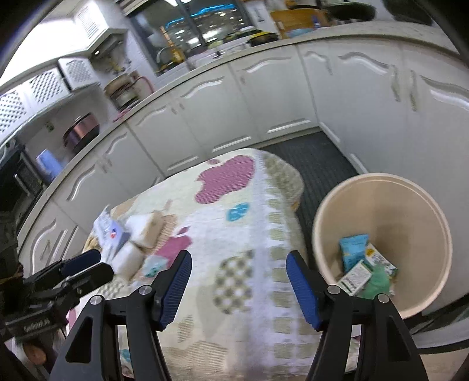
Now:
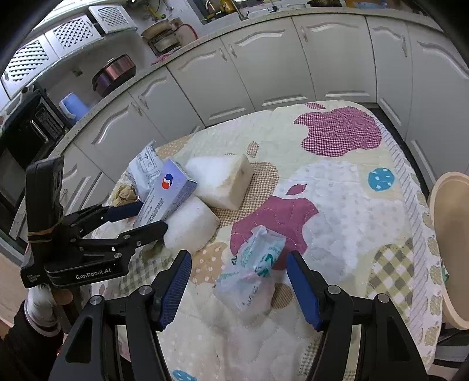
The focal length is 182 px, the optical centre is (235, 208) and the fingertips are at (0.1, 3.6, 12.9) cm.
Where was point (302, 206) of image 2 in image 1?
[184, 241]
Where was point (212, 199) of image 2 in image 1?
[137, 242]
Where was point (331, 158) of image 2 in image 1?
[209, 204]
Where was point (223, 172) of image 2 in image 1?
[142, 225]
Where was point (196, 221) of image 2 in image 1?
[128, 256]
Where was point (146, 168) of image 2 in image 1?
[103, 225]
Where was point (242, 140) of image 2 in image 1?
[164, 199]
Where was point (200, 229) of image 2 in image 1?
[130, 262]
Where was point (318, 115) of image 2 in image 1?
[212, 170]
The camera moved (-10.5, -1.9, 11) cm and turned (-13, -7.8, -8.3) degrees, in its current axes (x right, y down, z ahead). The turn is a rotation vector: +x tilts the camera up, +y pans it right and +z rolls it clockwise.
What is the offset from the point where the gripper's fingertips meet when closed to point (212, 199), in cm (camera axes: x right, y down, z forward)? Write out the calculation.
Match in image 1: (137, 242)
Lens distortion: too large to triangulate
Depth: about 18.3 cm
Right of the camera = (x - centre x) * depth / focal length = (212 - 235) * 18.3 / 182 = -2.3 cm
Down from the camera = (y - centre y) * depth / focal length = (199 - 208) * 18.3 / 182 = -0.9 cm
Offset = (right, down, depth) - fingertips = (-2.3, -0.9, 18.3) - (0.1, 3.6, 12.9) = (-2.4, -4.5, 5.4) cm
Between the fingers? no
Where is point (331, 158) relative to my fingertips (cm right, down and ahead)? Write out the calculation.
Match in image 1: (209, 204)
Lens distortion: too large to triangulate
Depth: about 17.9 cm
Right of the camera: about 10.8 cm
Down from the camera: about -5.6 cm
Offset = (right, down, depth) - fingertips = (10.8, -5.6, 17.9) - (0.1, 3.6, 12.9) = (10.7, -9.2, 5.0) cm
Between the fingers? no
